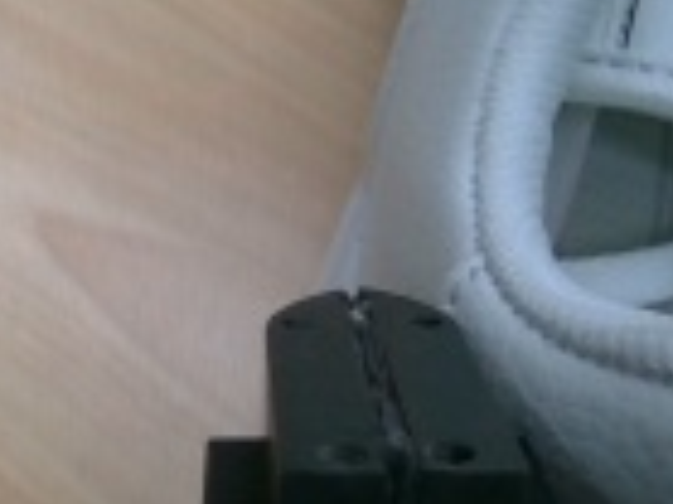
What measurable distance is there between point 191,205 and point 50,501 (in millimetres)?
62

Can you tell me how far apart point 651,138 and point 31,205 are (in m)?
0.111

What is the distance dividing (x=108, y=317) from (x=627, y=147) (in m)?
0.093

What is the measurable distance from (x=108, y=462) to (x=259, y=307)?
0.039 meters

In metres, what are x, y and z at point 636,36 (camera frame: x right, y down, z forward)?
(0.040, -0.029, 0.145)

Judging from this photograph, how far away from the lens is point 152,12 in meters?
0.221

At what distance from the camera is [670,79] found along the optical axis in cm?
14.6

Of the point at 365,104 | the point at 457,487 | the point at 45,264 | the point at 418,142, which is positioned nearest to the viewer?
the point at 457,487

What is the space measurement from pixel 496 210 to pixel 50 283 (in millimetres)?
111

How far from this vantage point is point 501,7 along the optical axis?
0.104 meters

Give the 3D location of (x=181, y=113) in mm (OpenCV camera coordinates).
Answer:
(-31, -27, 210)

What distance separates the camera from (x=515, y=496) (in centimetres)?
7.9

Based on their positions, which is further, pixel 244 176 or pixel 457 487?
pixel 244 176

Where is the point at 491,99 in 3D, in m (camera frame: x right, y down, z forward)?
(0.015, -0.015, 0.104)

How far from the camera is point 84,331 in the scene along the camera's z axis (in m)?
0.186

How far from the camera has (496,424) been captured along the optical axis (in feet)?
0.279

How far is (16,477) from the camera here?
0.173 m

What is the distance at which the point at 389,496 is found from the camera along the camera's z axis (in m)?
0.080

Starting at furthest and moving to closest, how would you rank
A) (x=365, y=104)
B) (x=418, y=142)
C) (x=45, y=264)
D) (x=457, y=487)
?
1. (x=365, y=104)
2. (x=45, y=264)
3. (x=418, y=142)
4. (x=457, y=487)

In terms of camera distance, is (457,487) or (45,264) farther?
(45,264)

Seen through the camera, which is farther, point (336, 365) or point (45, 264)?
point (45, 264)

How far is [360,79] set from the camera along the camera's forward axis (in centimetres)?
21.9
